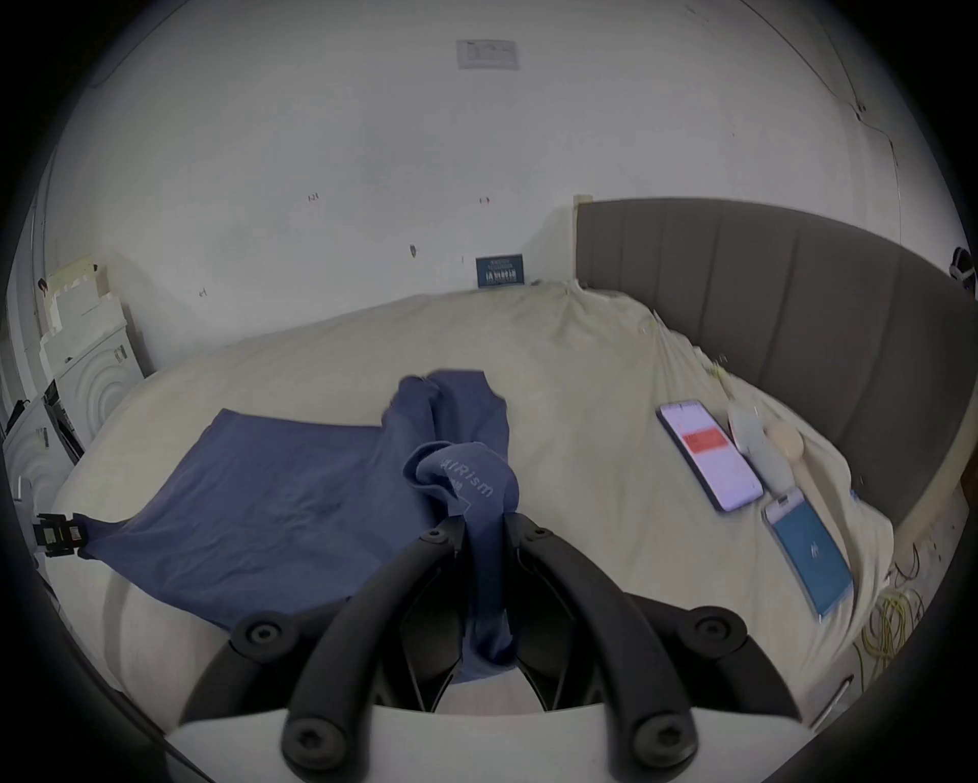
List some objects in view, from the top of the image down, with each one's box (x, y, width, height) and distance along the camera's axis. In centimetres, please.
- dark blue box: [476, 254, 48, 34]; 103.0 cm
- smartphone: [657, 401, 107, 111]; 23.0 cm

